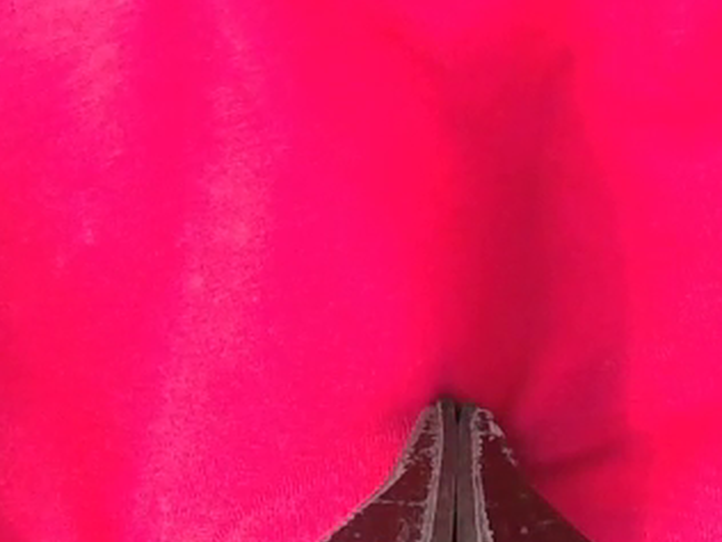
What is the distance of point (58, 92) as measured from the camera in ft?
0.453

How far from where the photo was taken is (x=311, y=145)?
0.134 m

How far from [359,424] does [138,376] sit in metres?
0.035

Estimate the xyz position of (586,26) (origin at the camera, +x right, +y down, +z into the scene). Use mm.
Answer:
(33, -36, 128)

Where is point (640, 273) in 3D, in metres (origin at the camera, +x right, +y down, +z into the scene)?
(0.041, 0.000, 0.126)

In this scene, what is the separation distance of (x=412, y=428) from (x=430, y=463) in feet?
0.067

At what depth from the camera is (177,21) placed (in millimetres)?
136

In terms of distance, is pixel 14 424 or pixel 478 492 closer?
pixel 478 492

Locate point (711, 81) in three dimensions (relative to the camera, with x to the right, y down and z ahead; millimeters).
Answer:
(50, -27, 124)

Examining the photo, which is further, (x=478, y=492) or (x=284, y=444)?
(x=284, y=444)

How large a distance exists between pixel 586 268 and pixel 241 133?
0.179ft

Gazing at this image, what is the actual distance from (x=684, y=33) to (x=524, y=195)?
1.29 inches

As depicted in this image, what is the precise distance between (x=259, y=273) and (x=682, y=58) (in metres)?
0.069

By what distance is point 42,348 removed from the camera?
142 millimetres

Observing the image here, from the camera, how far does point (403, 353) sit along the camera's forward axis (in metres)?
0.135

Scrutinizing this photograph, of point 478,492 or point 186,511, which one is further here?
point 186,511

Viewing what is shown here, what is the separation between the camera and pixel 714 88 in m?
0.124

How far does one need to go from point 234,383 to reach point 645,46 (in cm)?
7.8

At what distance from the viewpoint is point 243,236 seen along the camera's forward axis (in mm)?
136

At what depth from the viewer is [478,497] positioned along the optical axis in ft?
0.334

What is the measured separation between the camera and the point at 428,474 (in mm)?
110
